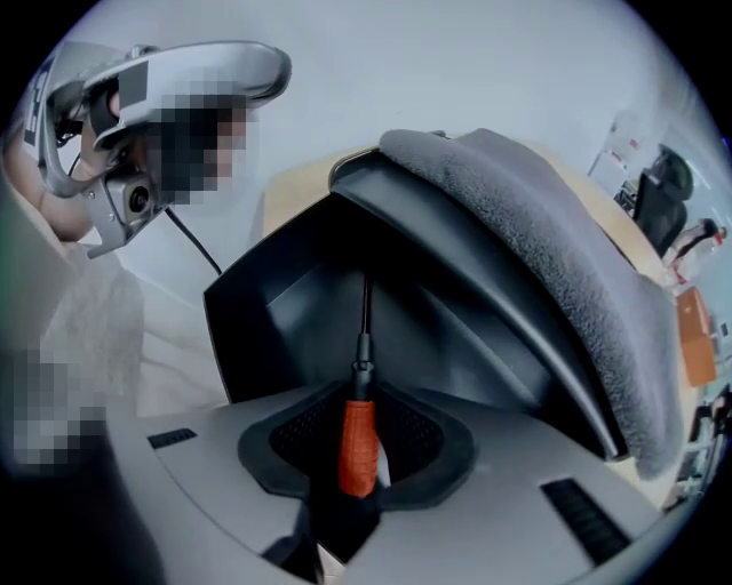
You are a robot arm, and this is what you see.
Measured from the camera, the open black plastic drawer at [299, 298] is 0.15 m away.
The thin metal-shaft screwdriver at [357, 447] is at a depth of 0.09 m.
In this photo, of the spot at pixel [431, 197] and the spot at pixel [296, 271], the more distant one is the spot at pixel [296, 271].
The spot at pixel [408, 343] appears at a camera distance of 0.12 m.
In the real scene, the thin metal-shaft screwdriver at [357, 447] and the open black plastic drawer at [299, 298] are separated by 0.12 m, point to point.
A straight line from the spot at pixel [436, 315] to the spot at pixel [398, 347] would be 0.04 m long.
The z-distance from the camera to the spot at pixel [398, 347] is 0.12 m.
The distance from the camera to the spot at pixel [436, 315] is 0.12 m.
